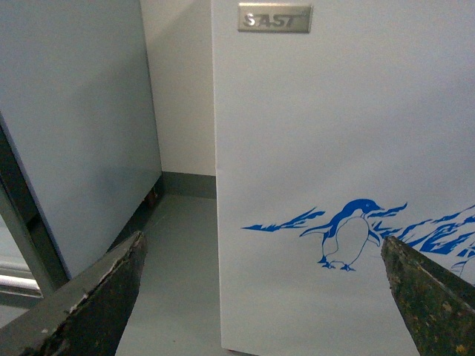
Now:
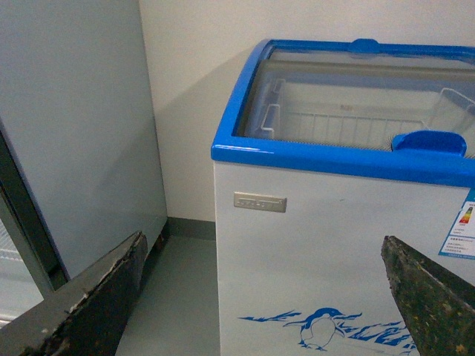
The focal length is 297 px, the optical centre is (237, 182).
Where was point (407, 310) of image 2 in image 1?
on the gripper
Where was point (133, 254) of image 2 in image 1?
on the gripper
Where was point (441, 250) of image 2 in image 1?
hidden
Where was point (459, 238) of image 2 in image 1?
out of view
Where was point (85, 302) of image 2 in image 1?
on the gripper
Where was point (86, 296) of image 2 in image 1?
on the gripper
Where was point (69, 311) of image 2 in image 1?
on the gripper
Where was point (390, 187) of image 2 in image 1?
hidden
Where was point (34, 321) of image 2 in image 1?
on the gripper
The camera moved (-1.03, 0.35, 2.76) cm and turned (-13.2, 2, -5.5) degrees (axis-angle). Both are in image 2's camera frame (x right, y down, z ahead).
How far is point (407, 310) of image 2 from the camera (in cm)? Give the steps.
Match in image 1: it moves with the camera, so can't triangulate
Estimated depth ≈ 8.8 cm
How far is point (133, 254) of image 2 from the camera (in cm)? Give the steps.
Match in image 1: it moves with the camera, so can't triangulate
Estimated depth ≈ 8.9 cm
